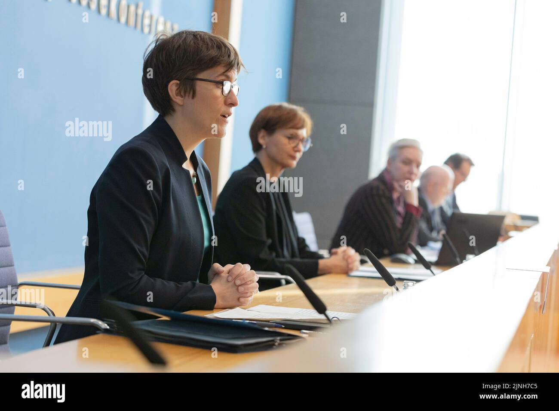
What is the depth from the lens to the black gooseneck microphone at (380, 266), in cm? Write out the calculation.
Opposite edges: (364, 249), (397, 289)
Physical span across the line of sight ≈ 14.2 cm
Span in pixels = √((397 - 364)² + (289 - 249)²) = 52 px
Focal length ≈ 610 px
Distance = focal length × physical span / span in pixels = 610 × 14.2 / 52 = 166.6 cm
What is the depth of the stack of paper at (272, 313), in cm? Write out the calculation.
Opposite edges: (210, 313), (355, 315)
Physical span across the line of sight ≈ 37.2 cm
Span in pixels = √((355 - 210)² + (315 - 313)²) = 145 px
Distance = focal length × physical span / span in pixels = 610 × 37.2 / 145 = 156.5 cm
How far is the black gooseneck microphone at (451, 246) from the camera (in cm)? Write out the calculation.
Opposite edges: (443, 233), (460, 263)
Physical span across the line of sight ≈ 16.1 cm
Span in pixels = √((460 - 443)² + (263 - 233)²) = 34 px
Distance = focal length × physical span / span in pixels = 610 × 16.1 / 34 = 288.9 cm
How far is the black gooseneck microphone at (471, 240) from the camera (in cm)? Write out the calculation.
Opposite edges: (465, 228), (477, 255)
Physical span across the line of sight ≈ 16.9 cm
Span in pixels = √((477 - 465)² + (255 - 228)²) = 30 px
Distance = focal length × physical span / span in pixels = 610 × 16.9 / 30 = 343.6 cm
